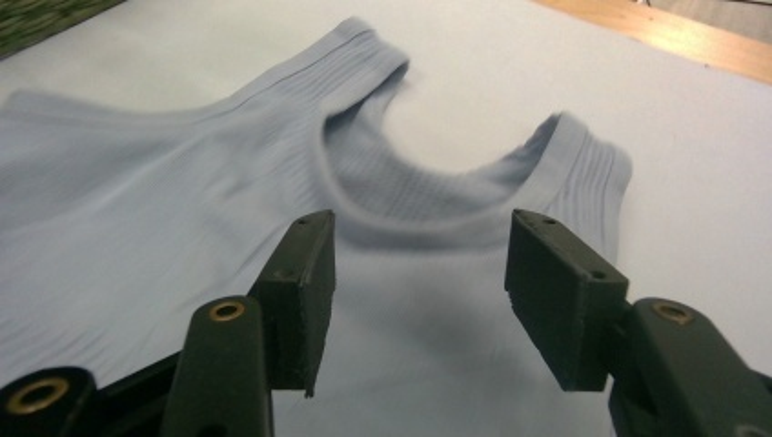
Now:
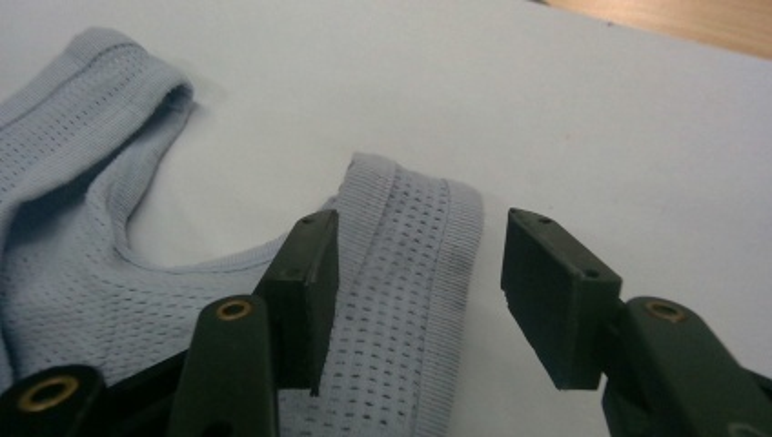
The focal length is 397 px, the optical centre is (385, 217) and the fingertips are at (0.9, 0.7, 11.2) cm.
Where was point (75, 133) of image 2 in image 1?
[343, 82]
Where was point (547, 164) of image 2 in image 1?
[660, 152]
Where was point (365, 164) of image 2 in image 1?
[566, 124]
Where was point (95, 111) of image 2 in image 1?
[356, 69]
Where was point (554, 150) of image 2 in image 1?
[665, 143]
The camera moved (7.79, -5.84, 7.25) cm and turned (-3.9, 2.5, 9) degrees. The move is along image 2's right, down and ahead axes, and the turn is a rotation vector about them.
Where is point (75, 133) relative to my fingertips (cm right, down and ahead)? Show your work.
Same point in image 1: (343, 82)
Lens distortion: small
With the camera's turn undone = (343, 82) rotated by (3.9, -2.5, -9) degrees = (301, 60)
Disparity in x = 301 − 75 = 226 px
Pixels from centre = 301 − 385 = -84 px
Depth = (focal length × move right − pixels from centre × move ahead) / disparity = (397 × 7.79 − (-84) × 7.25) / 226 = (3092.63 − (-609)) / 226 = 3701.63 / 226 = 16.4 cm
Right of the camera = (x − centre x) × depth / focal length = (75 − 385) × 16.4 / 397 = -12.8 cm
Down from the camera = (y − centre y) × depth / focal length = (133 − 217) × 16.4 / 397 = -3.5 cm
From the fingertips = (right, down, depth) − fingertips = (-12.8, -3.5, 16.4) − (0.9, 0.7, 11.2) = (-13.7, -4.2, 5.2) cm
Would closing now pinch that exact spot? no
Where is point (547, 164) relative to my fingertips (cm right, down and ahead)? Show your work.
Same point in image 1: (660, 152)
Lens distortion: small
With the camera's turn undone = (660, 152) rotated by (3.9, -2.5, -9) degrees = (624, 86)
Disparity in y = 86 − 164 = -78 px
Pixels from centre = 86 − 217 = -131 px
Depth = (focal length × move down − pixels from centre × move ahead) / disparity = (397 × (-5.84) − (-131) × 7.25) / (-78) = (-2318.48 − (-949.75)) / (-78) = -1368.73 / (-78) = 17.5 cm
Right of the camera = (x − centre x) × depth / focal length = (547 − 385) × 17.5 / 397 = 7.1 cm
Down from the camera = (y − centre y) × depth / focal length = (164 − 217) × 17.5 / 397 = -2.3 cm
From the fingertips = (right, down, depth) − fingertips = (7.1, -2.3, 17.5) − (0.9, 0.7, 11.2) = (6.2, -3.0, 6.3) cm
Would closing now pinch that exact spot? no
